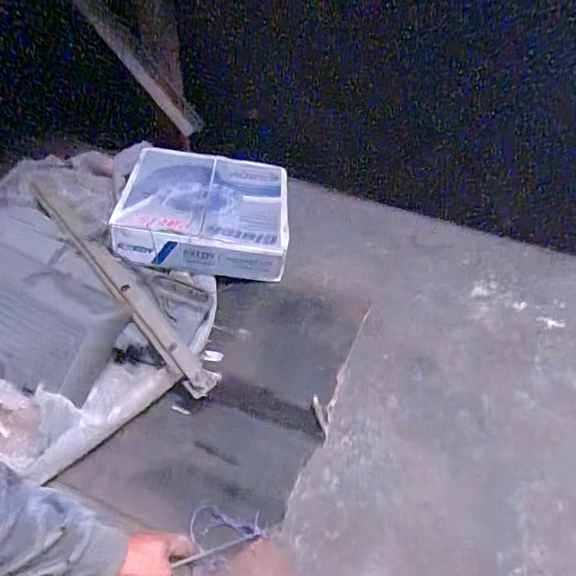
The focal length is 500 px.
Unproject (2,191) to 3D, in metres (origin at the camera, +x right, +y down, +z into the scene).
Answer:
(-0.643, -0.218, 1.133)

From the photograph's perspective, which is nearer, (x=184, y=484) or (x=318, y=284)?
(x=184, y=484)

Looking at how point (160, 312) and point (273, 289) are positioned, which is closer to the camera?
point (160, 312)

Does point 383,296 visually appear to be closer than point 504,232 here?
Yes

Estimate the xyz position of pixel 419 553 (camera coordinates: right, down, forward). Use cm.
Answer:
(18.2, 36.8, 69.6)

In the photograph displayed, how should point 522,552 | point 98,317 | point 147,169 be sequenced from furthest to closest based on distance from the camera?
1. point 147,169
2. point 98,317
3. point 522,552

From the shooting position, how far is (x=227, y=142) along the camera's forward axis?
1257 mm

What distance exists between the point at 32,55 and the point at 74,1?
0.180 m

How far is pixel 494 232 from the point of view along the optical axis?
1181 millimetres

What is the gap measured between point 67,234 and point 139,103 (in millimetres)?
401

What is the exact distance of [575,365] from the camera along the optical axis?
934 millimetres

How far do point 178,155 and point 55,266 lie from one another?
427mm

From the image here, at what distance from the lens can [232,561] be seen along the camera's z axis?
663 mm

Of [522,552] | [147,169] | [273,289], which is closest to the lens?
[522,552]

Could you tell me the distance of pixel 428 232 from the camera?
117.3cm

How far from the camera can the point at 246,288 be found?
3.361 feet

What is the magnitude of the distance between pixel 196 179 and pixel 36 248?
14.84 inches

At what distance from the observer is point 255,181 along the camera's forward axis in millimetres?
1201

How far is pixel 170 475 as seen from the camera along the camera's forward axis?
0.755m

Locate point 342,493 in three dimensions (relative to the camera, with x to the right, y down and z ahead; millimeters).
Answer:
(82, 309, 757)

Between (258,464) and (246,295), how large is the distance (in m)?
0.352

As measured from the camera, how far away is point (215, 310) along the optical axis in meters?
0.965

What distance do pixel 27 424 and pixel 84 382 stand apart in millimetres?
104
